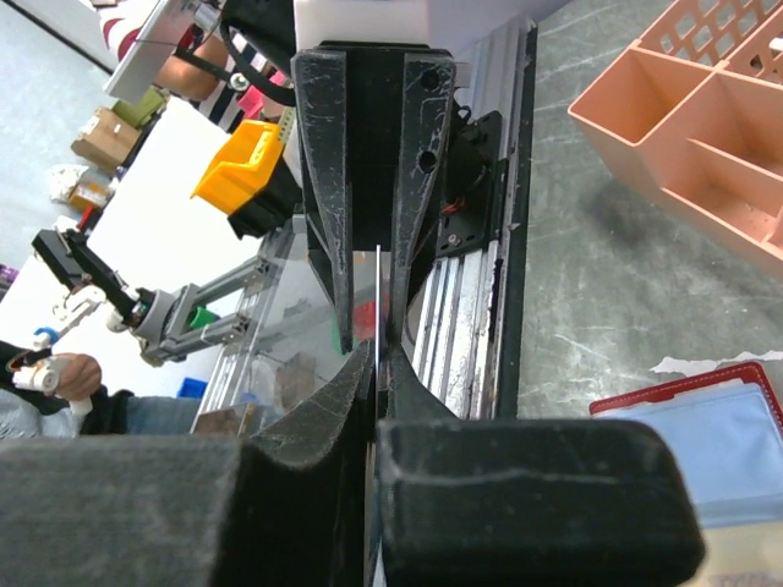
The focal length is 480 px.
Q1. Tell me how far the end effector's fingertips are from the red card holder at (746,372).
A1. 0.241 metres.

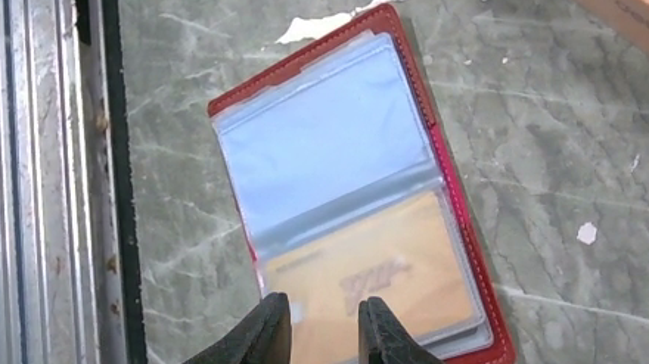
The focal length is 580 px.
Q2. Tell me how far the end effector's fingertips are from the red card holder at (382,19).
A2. 0.147 metres.

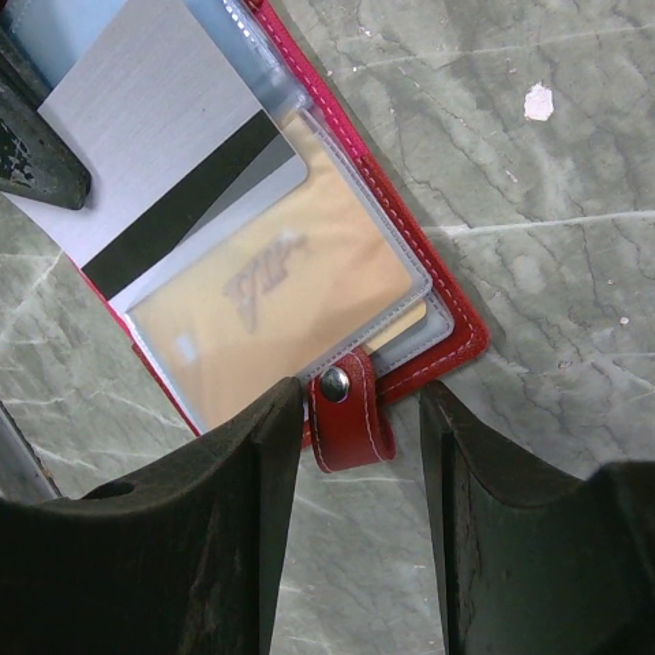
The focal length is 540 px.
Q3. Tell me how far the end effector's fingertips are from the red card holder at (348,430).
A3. 0.014 metres.

